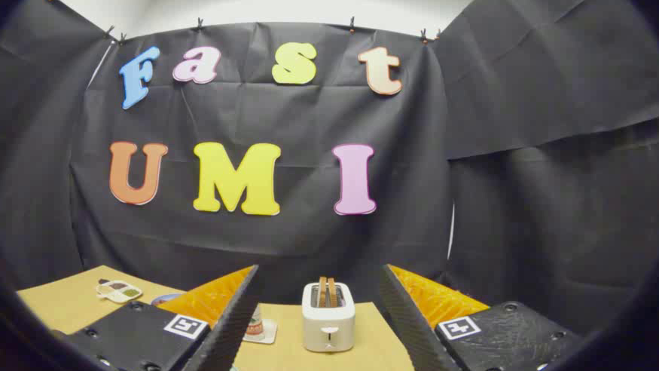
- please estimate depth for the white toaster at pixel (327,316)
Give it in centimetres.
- About 46.2 centimetres.
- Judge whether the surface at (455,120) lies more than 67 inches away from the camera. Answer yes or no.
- No.
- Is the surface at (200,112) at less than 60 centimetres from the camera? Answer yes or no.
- No.
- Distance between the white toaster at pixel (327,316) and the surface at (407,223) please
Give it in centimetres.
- About 56.8 centimetres.
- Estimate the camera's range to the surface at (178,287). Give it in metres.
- About 0.790 metres.
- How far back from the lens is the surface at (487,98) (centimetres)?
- About 65.2 centimetres.
